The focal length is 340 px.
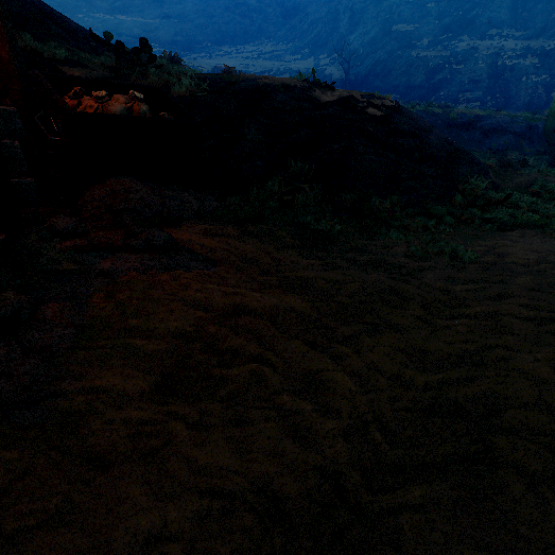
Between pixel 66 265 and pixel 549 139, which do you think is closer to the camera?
pixel 66 265

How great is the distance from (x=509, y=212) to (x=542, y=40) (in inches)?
2322

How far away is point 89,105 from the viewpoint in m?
3.91

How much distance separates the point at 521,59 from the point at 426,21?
23.4m

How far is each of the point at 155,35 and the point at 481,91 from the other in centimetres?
7628

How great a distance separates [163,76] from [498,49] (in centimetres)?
5592

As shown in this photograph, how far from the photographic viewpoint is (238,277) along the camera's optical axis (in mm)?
2839

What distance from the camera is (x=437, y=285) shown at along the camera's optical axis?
2.73 m

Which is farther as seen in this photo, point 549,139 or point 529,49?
point 529,49

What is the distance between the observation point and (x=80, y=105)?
4.15 meters

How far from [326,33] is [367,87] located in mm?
33725

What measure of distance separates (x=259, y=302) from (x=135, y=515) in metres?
1.40

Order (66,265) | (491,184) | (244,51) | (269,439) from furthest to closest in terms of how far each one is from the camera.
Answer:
1. (244,51)
2. (491,184)
3. (66,265)
4. (269,439)

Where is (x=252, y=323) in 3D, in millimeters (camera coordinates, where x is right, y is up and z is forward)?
(-146, -280, 2002)

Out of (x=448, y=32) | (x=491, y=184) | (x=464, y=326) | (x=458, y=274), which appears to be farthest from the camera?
(x=448, y=32)

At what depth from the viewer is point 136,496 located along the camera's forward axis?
0.97m

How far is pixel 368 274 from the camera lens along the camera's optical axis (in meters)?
3.05

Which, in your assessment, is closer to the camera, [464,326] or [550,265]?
[464,326]

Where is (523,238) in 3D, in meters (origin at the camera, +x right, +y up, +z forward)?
(3.22, 0.49, 4.30)

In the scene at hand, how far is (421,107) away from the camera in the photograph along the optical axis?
2143 cm

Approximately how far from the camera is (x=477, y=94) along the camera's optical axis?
3931cm

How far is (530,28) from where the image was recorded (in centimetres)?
4979

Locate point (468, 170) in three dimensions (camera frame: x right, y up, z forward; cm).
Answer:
(431, 237, 760)
